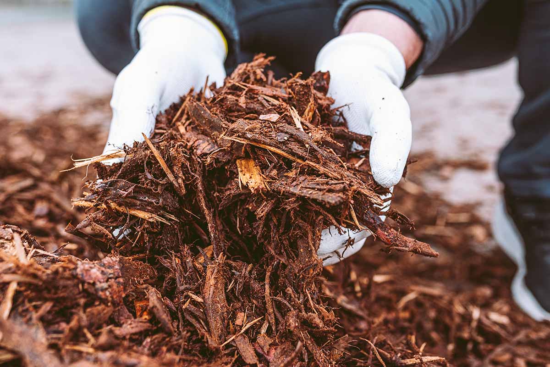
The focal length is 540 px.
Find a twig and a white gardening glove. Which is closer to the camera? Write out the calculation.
Twig: at (96, 159), depth ≈ 42.6 cm
White gardening glove: at (368, 115), depth ≈ 46.9 cm
Compare the depths: 42.6 < 46.9
Closer to the camera: twig
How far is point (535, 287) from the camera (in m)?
0.635
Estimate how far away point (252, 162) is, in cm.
40.2
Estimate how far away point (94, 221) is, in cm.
40.5
